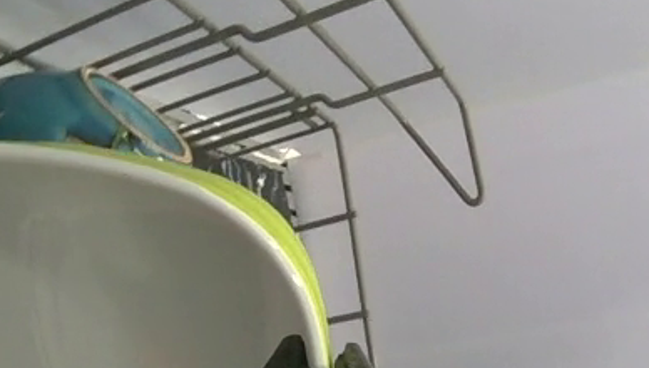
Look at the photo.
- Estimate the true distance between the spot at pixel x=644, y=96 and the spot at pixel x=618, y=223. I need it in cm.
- 13.2 centimeters
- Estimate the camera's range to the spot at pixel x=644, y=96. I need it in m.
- 0.745 meters
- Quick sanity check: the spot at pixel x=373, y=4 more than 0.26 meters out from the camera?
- Yes
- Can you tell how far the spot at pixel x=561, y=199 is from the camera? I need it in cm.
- 76.0 centimeters
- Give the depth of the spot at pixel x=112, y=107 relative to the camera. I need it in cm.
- 33.7 centimeters
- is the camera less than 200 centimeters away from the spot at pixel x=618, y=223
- Yes
